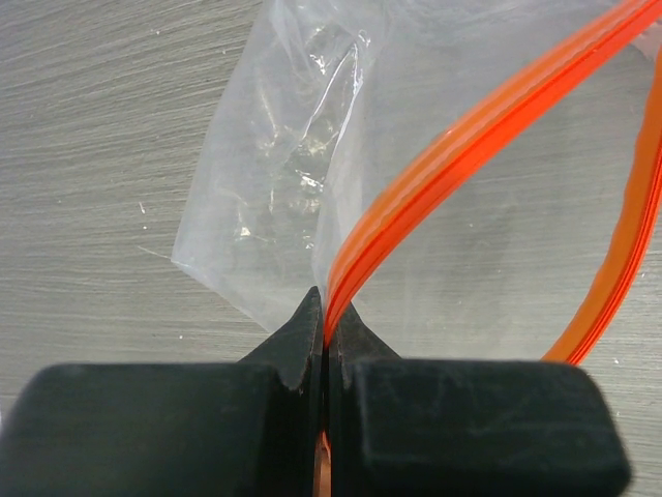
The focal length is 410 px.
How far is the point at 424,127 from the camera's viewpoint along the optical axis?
0.883 feet

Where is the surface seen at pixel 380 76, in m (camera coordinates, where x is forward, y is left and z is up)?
(0.275, -0.033, 0.119)

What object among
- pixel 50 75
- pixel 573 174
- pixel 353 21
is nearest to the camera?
pixel 573 174

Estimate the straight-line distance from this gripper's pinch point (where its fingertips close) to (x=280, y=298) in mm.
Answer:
180

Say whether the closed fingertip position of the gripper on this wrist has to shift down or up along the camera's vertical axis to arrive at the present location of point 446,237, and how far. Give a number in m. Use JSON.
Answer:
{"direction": "up", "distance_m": 0.026}

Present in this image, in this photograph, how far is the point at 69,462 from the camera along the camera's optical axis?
30mm

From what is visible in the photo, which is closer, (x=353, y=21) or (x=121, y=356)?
(x=353, y=21)

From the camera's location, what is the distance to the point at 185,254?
1.137 feet

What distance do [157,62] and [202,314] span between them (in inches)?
8.37

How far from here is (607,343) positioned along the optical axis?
25.1cm

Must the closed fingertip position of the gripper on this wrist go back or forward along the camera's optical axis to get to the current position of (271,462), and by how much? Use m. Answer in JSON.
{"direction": "back", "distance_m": 0.106}

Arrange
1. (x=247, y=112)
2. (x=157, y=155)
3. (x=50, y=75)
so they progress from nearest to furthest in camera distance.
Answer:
(x=247, y=112)
(x=157, y=155)
(x=50, y=75)

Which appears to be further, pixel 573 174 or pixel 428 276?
pixel 428 276

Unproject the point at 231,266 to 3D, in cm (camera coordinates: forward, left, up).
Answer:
(33.1, 8.2, -1.3)

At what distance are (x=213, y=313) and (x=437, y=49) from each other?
26.3 cm

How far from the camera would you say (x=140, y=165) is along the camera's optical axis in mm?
350

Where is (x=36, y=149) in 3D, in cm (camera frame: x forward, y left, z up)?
(38.9, 28.6, 9.8)

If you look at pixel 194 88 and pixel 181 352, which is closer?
pixel 194 88

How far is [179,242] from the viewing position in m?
0.347

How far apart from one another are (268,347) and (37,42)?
0.436 meters

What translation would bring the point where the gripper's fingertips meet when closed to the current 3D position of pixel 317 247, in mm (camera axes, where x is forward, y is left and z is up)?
(157, 9, 19)

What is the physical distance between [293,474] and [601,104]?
10.54 inches

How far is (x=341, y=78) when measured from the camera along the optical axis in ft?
0.931

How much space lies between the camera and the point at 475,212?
0.266 m

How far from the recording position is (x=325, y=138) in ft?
0.969

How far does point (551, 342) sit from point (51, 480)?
0.943 feet
